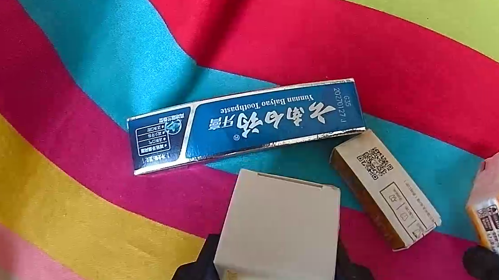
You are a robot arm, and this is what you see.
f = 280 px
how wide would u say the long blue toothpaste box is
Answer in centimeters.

about 3 cm

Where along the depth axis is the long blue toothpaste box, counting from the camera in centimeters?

about 15 cm

